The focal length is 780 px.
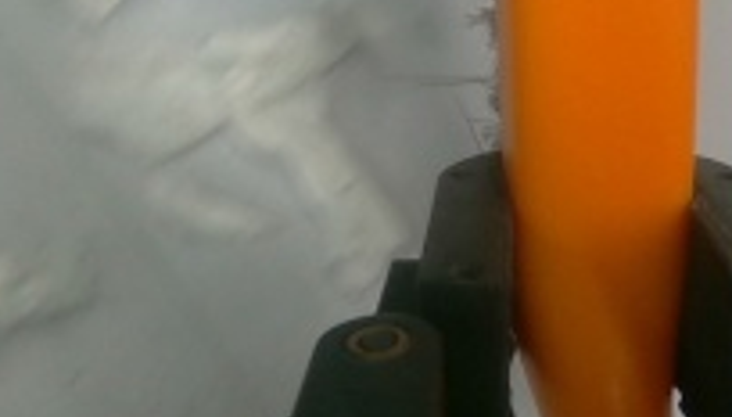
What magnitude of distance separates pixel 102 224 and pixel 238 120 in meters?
0.040

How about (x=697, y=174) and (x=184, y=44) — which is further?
(x=184, y=44)

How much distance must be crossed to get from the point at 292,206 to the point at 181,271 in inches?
1.16

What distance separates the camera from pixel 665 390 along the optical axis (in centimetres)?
9.0

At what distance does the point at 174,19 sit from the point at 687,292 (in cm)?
15.6

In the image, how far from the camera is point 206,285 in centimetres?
19.5

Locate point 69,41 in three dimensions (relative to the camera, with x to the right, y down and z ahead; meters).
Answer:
(-0.071, -0.041, 0.207)

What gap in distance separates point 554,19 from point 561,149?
0.014 meters

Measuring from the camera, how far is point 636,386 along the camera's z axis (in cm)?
8.9

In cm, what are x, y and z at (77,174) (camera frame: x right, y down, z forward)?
(-6.7, -0.9, 20.2)

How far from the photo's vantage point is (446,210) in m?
0.092

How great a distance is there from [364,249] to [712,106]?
0.096 metres

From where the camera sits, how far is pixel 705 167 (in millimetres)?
98

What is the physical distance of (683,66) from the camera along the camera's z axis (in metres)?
0.082

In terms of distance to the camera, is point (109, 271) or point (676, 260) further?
point (109, 271)

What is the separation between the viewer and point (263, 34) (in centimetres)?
20.2

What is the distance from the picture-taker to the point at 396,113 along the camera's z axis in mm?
195

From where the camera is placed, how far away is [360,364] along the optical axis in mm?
71

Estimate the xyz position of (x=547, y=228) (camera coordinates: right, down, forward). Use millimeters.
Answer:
(21, 2, 88)

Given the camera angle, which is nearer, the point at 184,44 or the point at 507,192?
the point at 507,192

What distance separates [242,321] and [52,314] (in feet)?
0.141
